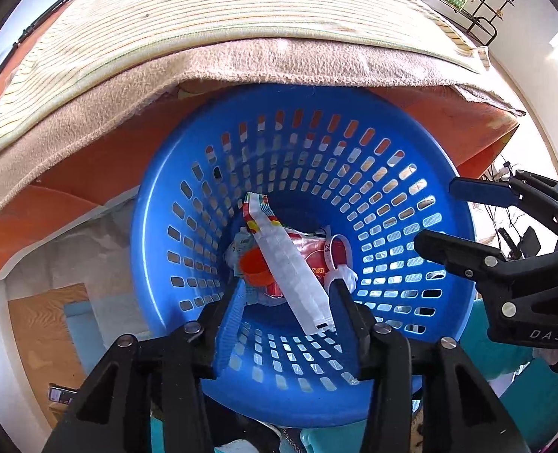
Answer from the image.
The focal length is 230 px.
Prompt: the depth at the spot at pixel (363, 243) (metres)? Digits only.
Response: 0.312

Prompt: Which object has the greater depth, the spot at pixel (421, 146) or the spot at pixel (257, 69)?
Response: spot at pixel (421, 146)

Prompt: So how far away from us is the spot at pixel (292, 307) in this picture (metres)? Digits only.
Response: 0.198

Prompt: Hey, which is nearer the camera, the spot at pixel (210, 343) or the spot at pixel (106, 195)?
Response: spot at pixel (210, 343)

